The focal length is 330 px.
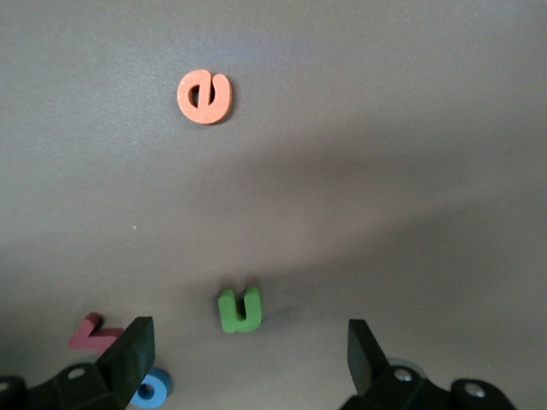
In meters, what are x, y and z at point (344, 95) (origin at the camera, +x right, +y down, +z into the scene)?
(0.035, -0.056, 0.167)

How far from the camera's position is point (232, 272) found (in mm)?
189

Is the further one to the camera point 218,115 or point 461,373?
point 461,373

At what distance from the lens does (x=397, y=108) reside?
0.168 m

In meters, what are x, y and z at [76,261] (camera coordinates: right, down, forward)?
(-0.114, 0.032, 0.187)

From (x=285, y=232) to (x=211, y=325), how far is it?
0.072 meters

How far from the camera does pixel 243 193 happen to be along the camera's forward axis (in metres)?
0.178

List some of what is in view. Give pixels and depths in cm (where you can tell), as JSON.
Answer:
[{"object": "blue foam ring", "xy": [150, 389]}, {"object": "dark red foam letter", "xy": [87, 342], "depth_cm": 18.8}]

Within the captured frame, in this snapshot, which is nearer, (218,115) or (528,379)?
(218,115)

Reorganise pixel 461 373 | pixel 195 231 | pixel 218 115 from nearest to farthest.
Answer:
pixel 218 115 < pixel 195 231 < pixel 461 373

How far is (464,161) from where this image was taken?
0.175 metres

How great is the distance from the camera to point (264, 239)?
18.4 centimetres

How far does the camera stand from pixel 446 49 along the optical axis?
0.532 feet

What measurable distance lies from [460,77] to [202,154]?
13.7 cm

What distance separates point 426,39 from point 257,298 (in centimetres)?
15.9

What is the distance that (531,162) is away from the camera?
175 mm

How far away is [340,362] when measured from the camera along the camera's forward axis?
202 millimetres

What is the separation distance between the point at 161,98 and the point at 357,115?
0.100m
